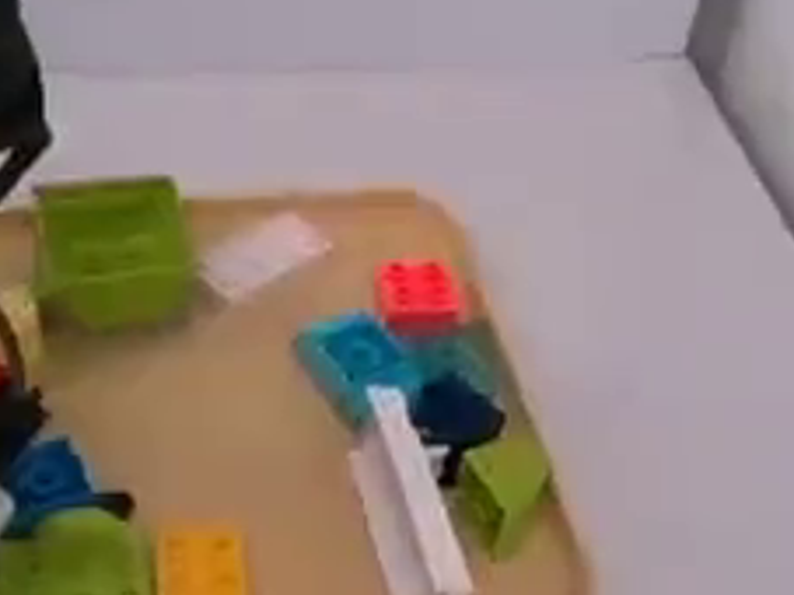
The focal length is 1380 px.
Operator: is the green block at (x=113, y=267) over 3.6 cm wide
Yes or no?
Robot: Yes
